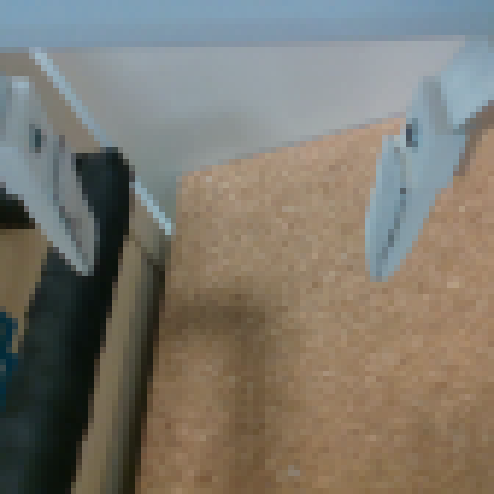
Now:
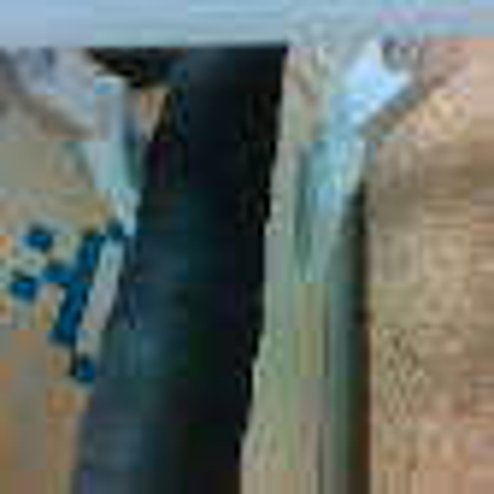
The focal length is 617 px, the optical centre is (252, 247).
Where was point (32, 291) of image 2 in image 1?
out of view
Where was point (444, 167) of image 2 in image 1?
[215, 306]
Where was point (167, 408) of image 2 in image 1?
[35, 468]
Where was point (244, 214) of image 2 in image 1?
[88, 357]
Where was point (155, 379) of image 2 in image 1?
[30, 452]
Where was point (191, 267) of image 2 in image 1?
[56, 388]
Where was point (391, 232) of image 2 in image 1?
[172, 346]
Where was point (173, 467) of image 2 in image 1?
out of view
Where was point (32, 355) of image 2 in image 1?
out of view
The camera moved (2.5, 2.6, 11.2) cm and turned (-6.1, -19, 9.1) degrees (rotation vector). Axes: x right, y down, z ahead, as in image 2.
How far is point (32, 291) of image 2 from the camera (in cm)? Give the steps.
In image 1: out of view, so can't triangulate
Depth by eye ≈ 18.3 cm
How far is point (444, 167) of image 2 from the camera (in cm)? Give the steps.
In image 1: (215, 306)
Lens distortion: small
With the camera's turn undone = (215, 306) rotated by (6.1, 19, -9.1) degrees = (428, 229)
Parallax in y = 229 - 167 = 62 px
Pixels from centre = 229 - 247 = -18 px
Depth = (focal length × move down - pixels from centre × move ahead) / parallax = (617 × 2.6 - (-18) × 11.2) / 62 = (1604.2 - (-201.6)) / 62 = 1805.8 / 62 = 29.1 cm
